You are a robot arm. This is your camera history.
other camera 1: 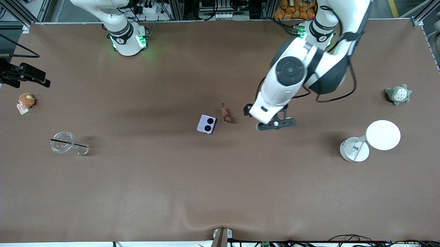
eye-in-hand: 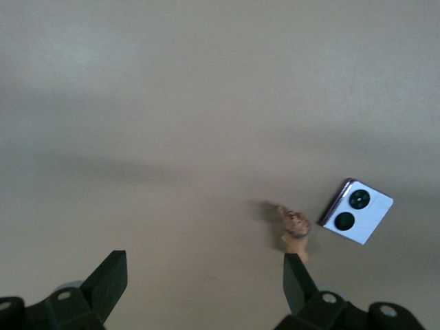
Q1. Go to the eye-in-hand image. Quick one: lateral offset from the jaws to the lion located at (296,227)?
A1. right 10.7 cm

